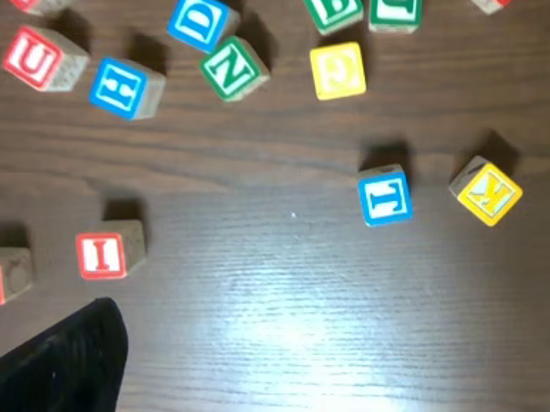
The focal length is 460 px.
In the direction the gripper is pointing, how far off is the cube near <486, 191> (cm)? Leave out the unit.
18.1
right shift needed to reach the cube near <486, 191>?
yes
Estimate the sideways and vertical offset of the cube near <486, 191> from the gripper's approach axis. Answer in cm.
8.7 right; 7.0 down
